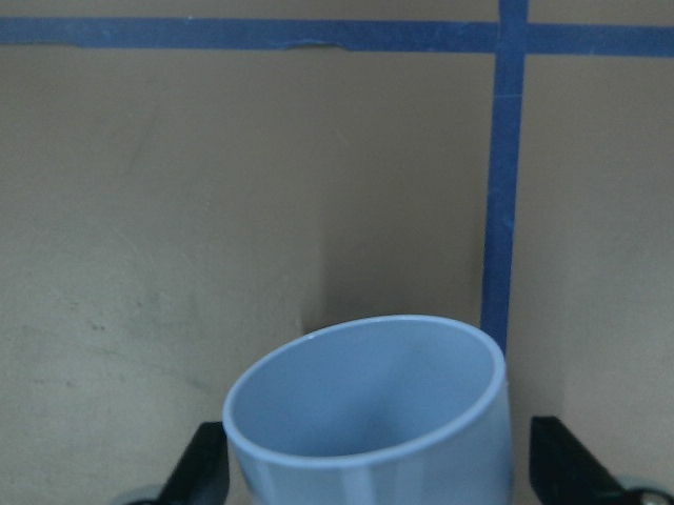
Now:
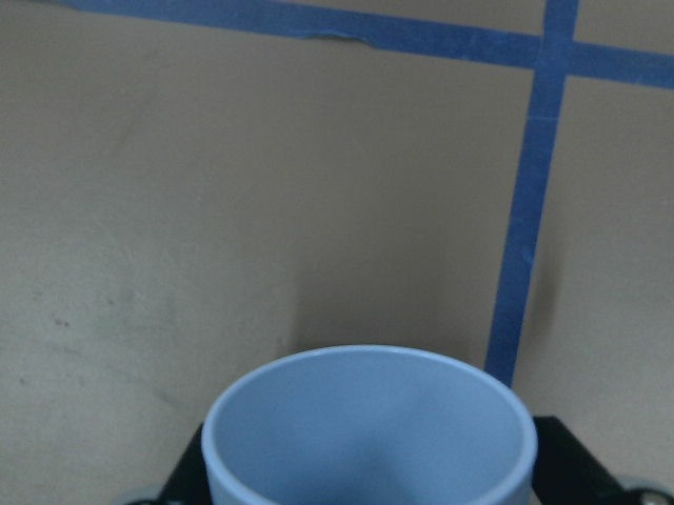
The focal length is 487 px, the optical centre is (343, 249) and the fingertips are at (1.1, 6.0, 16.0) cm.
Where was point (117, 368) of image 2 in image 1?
[151, 363]
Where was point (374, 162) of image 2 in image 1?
[359, 153]
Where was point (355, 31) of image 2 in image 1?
[330, 37]
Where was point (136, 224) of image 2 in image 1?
[154, 232]
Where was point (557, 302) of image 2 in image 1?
[540, 260]
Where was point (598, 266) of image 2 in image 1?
[574, 224]
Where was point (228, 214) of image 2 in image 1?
[234, 214]
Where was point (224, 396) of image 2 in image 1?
[240, 380]
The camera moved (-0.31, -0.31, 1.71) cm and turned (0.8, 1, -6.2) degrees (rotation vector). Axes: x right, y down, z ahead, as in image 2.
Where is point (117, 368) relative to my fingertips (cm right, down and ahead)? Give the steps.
Match in image 1: (151, 363)
Lens distortion: small
Without the rotation = (151, 363) rotated by (-0.8, -1, 6.2) degrees = (129, 349)
Shift in y = 349 - 368 = -19 px
Pixels from centre = 349 - 249 = 100 px
Depth = (focal length × move down - pixels from centre × move ahead) / shift = (487 × (-0.31) - 100 × 1.71) / (-19) = (-150.97 - 171) / (-19) = -321.97 / (-19) = 16.9 cm
Right of the camera = (x - centre x) × depth / focal length = (117 - 343) × 16.9 / 487 = -7.8 cm
Down from the camera = (y - centre y) × depth / focal length = (368 - 249) × 16.9 / 487 = 4.1 cm
Offset = (right, down, depth) - fingertips = (-7.8, 4.1, 16.9) - (1.1, 6.0, 16.0) = (-8.9, -1.9, 0.9) cm
Between the fingers? no
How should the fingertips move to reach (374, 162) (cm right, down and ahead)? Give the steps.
Match in image 1: (359, 153)
Lens distortion: small, but the point shifts too little to triangulate reliably
Estimated depth ≈ 15.2 cm
Right of the camera = (x - centre x) × depth / focal length = (374 - 343) × 15.2 / 487 = 1.0 cm
Down from the camera = (y - centre y) × depth / focal length = (162 - 249) × 15.2 / 487 = -2.7 cm
Offset = (right, down, depth) - fingertips = (1.0, -2.7, 15.2) - (1.1, 6.0, 16.0) = (-0.1, -8.7, -0.8) cm
Between the fingers? no
